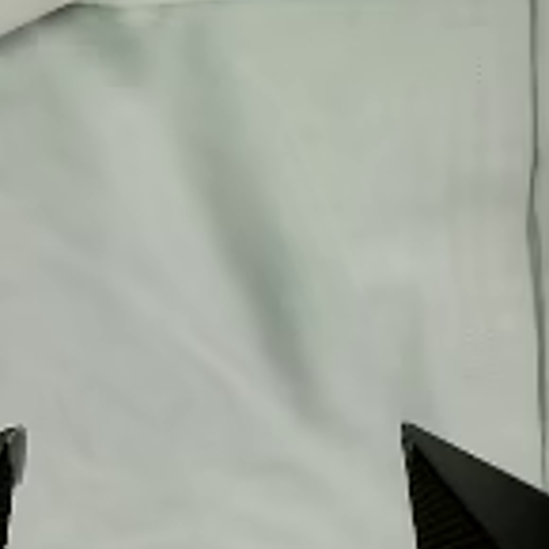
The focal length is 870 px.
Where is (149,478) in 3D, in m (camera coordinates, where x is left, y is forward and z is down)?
(0.049, 0.336, 0.081)

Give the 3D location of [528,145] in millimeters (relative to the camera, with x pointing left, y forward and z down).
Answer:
(-76, 278, -39)

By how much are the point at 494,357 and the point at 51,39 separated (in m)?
0.19

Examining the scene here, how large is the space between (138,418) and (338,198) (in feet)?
0.38

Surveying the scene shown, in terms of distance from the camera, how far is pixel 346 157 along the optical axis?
0.29 m

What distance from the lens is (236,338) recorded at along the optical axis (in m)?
0.31

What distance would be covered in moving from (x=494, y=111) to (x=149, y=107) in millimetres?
116

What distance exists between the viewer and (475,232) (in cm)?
28.6

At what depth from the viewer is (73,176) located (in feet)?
1.07

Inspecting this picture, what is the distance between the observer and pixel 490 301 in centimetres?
28.8

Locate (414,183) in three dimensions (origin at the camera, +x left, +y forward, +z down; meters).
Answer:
(-0.044, 0.289, -0.029)

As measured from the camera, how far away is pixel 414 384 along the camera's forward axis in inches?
11.74

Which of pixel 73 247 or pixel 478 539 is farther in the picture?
pixel 73 247

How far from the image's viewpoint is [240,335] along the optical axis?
313mm

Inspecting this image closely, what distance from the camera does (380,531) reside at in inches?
12.22

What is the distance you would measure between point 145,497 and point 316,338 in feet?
0.32

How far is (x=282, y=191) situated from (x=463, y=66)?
0.226 ft

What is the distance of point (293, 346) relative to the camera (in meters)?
0.31

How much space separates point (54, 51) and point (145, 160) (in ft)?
0.18

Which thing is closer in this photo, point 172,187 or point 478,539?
point 478,539

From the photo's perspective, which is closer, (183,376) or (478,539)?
(478,539)
